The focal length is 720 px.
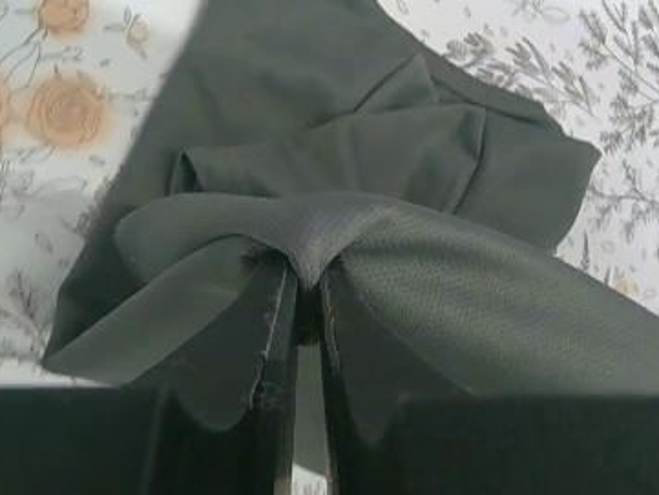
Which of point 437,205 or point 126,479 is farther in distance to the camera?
point 437,205

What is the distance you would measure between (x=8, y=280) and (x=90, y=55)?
0.092 meters

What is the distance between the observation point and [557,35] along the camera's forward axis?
15.25 inches

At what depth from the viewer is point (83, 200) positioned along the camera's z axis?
0.910 ft

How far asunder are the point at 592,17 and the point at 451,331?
288mm

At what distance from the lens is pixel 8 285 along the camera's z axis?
0.267m

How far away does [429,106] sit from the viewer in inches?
13.27

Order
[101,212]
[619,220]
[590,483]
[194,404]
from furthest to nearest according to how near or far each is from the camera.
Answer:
[619,220] → [101,212] → [194,404] → [590,483]

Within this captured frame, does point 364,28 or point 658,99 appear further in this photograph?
point 658,99

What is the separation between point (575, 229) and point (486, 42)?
0.116 metres

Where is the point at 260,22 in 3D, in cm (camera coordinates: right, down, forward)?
(-3.0, -9.6, 30.0)

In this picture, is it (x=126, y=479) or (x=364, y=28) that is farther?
(x=364, y=28)

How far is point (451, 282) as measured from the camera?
17.3 centimetres

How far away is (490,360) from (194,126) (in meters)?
0.160

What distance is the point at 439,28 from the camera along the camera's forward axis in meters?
0.351

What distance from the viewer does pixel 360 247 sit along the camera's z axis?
151 mm

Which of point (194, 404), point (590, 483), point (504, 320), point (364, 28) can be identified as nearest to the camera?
point (590, 483)

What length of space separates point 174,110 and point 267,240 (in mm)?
166

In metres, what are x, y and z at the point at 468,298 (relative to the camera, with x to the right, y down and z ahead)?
(0.034, 0.012, 0.178)

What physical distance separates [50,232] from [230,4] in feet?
0.393

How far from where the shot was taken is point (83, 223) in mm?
278

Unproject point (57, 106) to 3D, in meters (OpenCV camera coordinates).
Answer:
(-0.105, -0.054, 0.270)

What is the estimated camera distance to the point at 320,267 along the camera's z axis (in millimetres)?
135
